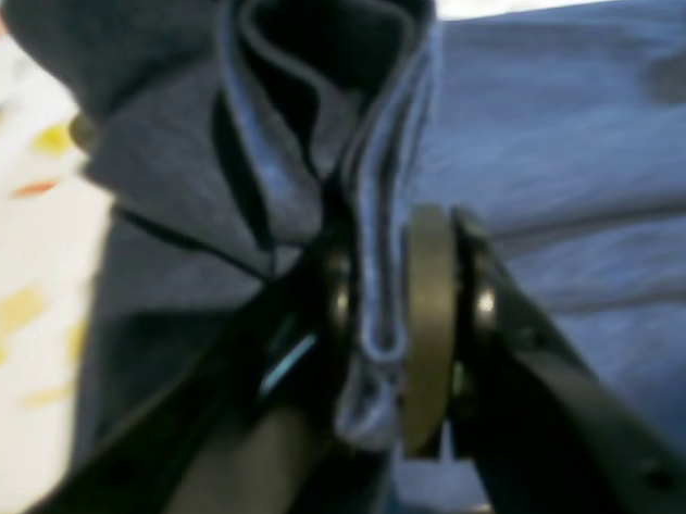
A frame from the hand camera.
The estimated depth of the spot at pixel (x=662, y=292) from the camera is 200 mm.
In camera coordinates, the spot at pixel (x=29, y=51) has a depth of 233 mm.
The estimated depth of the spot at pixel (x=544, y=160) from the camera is 212 mm.
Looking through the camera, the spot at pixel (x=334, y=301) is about 98 mm away.
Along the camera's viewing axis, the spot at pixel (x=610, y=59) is 227 mm out.
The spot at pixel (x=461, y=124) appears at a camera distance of 218 mm.
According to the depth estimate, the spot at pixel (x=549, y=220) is 205 mm from the camera.
